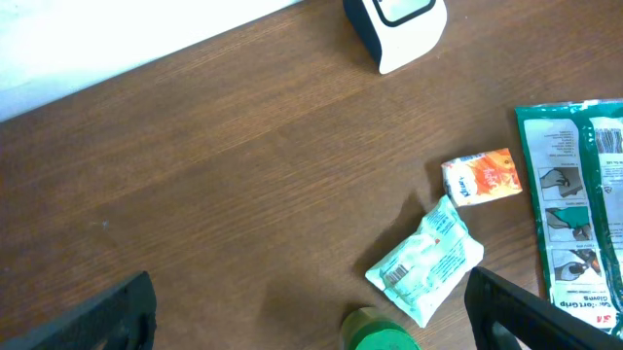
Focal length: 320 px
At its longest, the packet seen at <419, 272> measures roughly 112 mm.
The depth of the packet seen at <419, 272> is 340 mm.
